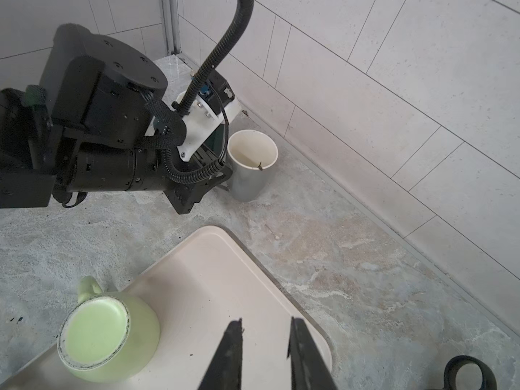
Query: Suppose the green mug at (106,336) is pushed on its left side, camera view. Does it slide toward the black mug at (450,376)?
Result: yes
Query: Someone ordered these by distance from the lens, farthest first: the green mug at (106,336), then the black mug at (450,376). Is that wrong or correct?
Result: wrong
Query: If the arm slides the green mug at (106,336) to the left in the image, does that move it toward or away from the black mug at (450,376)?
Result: away from
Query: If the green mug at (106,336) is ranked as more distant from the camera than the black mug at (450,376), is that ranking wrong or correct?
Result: wrong
